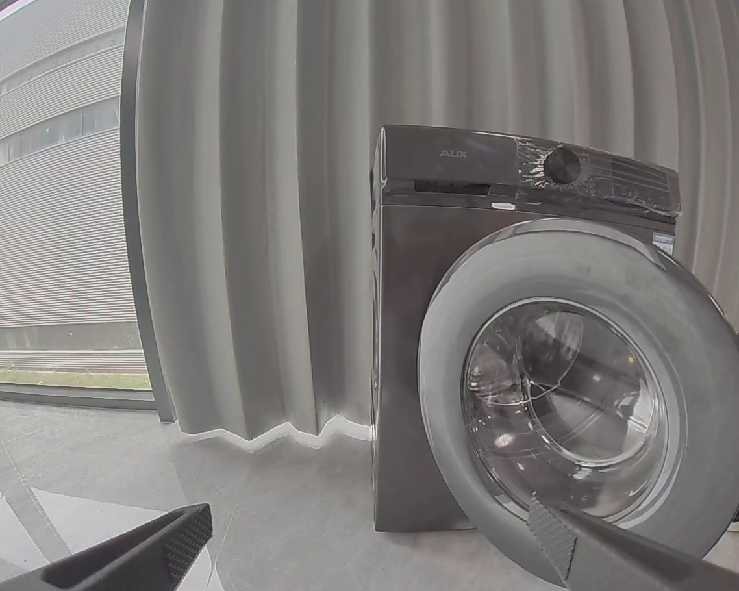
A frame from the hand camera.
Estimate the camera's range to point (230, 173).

85.7 cm

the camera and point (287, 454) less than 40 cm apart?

no

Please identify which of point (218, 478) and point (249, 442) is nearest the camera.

point (218, 478)

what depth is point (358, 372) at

103.6 cm

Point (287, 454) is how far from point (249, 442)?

15.3 cm

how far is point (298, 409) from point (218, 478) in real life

33.5 cm

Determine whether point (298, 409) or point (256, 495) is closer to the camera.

point (256, 495)

